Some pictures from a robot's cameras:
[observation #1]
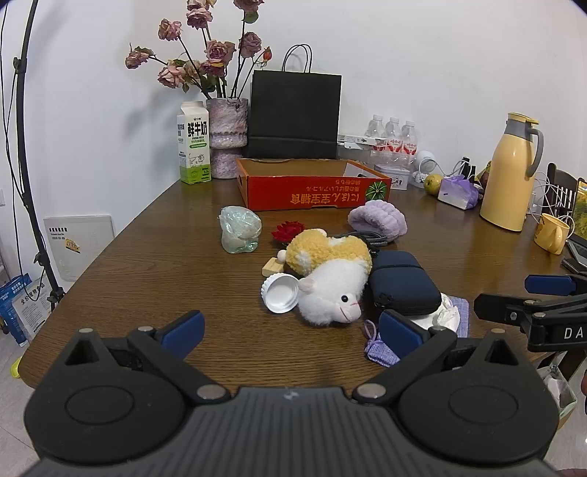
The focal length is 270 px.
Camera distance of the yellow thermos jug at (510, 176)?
512 mm
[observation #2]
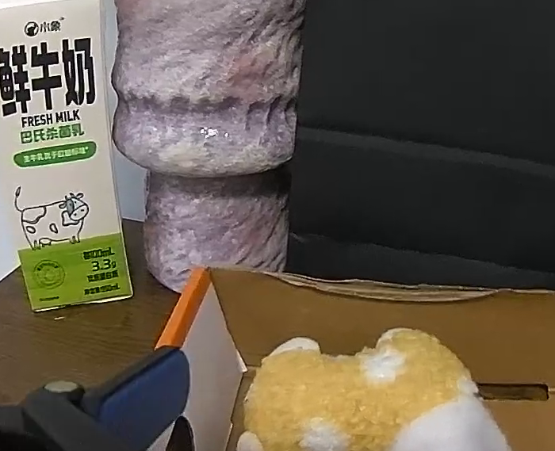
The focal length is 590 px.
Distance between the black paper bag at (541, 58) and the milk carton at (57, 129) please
268 mm
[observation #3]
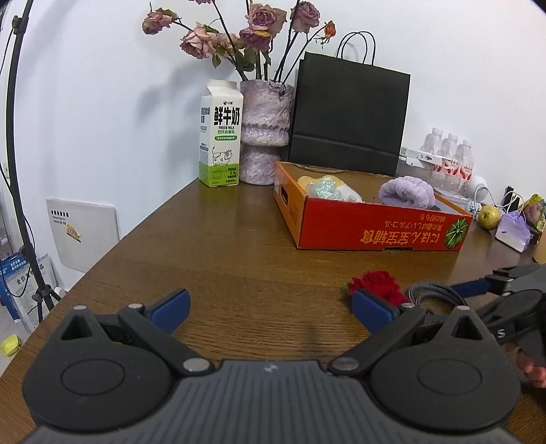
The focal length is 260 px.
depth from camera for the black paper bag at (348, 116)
505 mm
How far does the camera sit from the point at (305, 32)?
394 mm
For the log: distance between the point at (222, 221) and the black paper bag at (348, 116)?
361 mm
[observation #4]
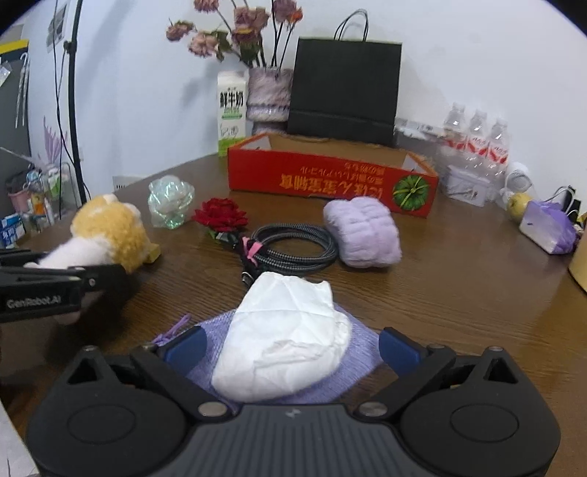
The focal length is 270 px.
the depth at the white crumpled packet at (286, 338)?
161 mm
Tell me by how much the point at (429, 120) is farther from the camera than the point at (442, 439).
520 mm
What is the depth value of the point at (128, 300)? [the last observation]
198 mm
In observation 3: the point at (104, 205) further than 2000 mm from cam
No
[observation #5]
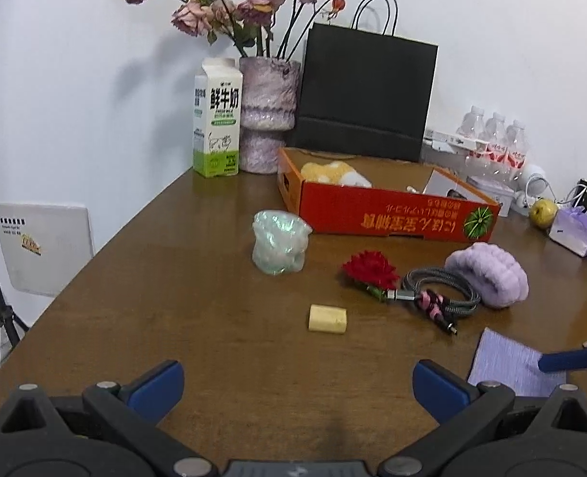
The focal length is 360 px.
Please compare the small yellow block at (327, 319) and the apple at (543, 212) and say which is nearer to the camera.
The small yellow block
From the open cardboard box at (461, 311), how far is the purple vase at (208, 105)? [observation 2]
173 mm
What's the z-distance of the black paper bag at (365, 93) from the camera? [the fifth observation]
651 mm
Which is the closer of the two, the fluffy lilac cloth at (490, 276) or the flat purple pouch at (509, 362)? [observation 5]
The flat purple pouch
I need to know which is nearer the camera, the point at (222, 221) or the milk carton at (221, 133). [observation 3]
The point at (222, 221)
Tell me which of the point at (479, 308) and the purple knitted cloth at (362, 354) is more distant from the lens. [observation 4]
The point at (479, 308)
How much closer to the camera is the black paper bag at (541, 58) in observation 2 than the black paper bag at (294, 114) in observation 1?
443 mm
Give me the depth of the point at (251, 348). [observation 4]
154 mm
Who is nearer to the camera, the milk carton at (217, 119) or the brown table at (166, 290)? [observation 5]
The brown table
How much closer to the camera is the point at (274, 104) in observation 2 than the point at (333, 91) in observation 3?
152 mm
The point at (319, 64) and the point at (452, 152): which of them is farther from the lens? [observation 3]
The point at (452, 152)
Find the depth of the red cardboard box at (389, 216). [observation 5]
475 mm
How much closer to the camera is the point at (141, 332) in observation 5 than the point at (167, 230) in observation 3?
70 mm
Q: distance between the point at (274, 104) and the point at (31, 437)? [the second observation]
271 mm
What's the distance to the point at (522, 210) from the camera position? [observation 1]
526 mm
